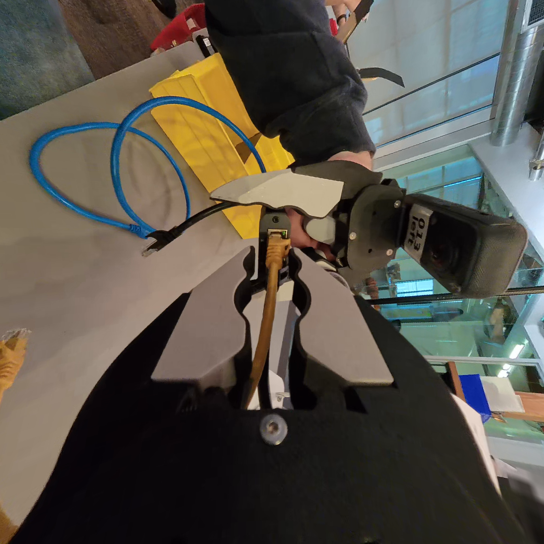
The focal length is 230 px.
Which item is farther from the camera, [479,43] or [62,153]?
[479,43]

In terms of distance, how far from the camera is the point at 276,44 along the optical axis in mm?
205

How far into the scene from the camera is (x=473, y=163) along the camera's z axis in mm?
4621

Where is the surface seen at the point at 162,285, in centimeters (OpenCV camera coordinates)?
(-15.4, 1.9, 32.1)

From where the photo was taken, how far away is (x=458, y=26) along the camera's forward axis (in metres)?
3.325

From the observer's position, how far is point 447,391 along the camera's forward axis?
0.061 m

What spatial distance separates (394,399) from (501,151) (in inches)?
216.79

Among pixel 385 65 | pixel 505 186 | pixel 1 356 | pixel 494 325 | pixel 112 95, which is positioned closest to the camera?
pixel 1 356

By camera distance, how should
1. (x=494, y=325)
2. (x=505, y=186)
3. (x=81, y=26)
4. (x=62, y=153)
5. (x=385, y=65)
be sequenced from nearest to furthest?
(x=62, y=153) → (x=81, y=26) → (x=505, y=186) → (x=385, y=65) → (x=494, y=325)

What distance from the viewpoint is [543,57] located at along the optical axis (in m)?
3.086

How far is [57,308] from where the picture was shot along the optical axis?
220 mm

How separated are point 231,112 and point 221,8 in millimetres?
300

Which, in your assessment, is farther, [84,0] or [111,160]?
[84,0]

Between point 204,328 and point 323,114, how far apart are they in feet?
0.774

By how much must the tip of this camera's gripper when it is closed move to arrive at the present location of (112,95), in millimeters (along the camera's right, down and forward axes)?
(-208, -216, 145)

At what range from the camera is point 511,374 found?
4022mm

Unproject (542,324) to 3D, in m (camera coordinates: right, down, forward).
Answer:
(3.414, 0.661, 2.884)

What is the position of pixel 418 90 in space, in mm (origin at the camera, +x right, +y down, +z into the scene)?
(2544, -3143, 3953)

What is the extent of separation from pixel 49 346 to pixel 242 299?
22.9 centimetres

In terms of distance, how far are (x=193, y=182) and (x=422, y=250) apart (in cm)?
37.2

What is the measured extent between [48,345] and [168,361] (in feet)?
0.755

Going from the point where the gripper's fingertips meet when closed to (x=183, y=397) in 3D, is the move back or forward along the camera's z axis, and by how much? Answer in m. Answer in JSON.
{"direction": "back", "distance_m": 0.094}

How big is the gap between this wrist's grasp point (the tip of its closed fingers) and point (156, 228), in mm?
245

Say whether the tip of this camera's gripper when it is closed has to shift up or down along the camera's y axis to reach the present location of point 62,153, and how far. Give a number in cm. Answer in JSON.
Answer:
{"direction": "up", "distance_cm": 11.0}

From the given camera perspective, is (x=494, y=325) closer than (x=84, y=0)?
No

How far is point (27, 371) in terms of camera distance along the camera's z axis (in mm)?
197

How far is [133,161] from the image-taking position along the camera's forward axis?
1.013 ft
